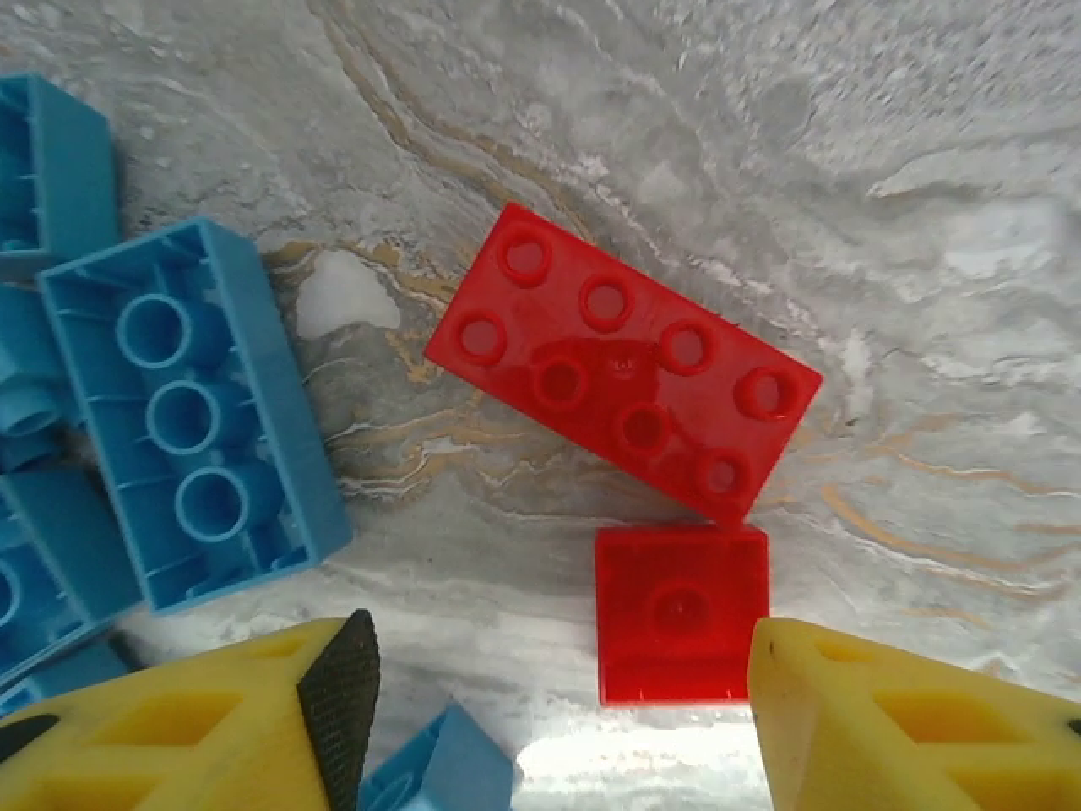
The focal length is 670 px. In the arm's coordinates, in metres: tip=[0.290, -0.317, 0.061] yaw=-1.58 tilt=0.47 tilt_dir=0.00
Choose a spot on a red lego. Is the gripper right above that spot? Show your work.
Red lego: pixel (553, 328)
Spot straight below the gripper: (558, 584)
Offset right in the picture ≈ -0.001 m
Offset up in the picture ≈ 0.050 m
Picture right, in the arm's axes = (cos(yaw), sin(yaw)) = (cos(-1.58), sin(-1.58)) = (-0.009, -1.000)
Picture up, in the arm's axes = (-sin(yaw), cos(yaw)) = (1.000, -0.009)
Move = offset right · picture right + offset up · picture up = -0.001 · (-0.009, -1.000) + 0.050 · (1.000, -0.009) = (0.050, 0.001) m
New position = tip + move = (0.290, -0.317) + (0.050, 0.001) = (0.340, -0.316) m
Distance to move = √(0.050² + 0.001²) = 0.050 m
Lined up (within 0.02 m)? 0.050 ≥ 0.02, so no
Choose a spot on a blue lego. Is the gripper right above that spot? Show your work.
Blue lego: pixel (166, 325)
Spot straight below the gripper: (558, 584)
Offset right in the picture ≈ -0.072 m
Offset up in the picture ≈ 0.051 m
Picture right, in the arm's axes = (cos(yaw), sin(yaw)) = (cos(-1.58), sin(-1.58)) = (-0.009, -1.000)
Picture up, in the arm's axes = (-sin(yaw), cos(yaw)) = (1.000, -0.009)
Move = offset right · picture right + offset up · picture up = -0.072 · (-0.009, -1.000) + 0.051 · (1.000, -0.009) = (0.052, 0.072) m
New position = tip + move = (0.290, -0.317) + (0.052, 0.072) = (0.342, -0.245) m
Distance to move = √(0.052² + 0.072²) = 0.089 m
Lined up (within 0.02 m)? 0.089 ≥ 0.02, so no
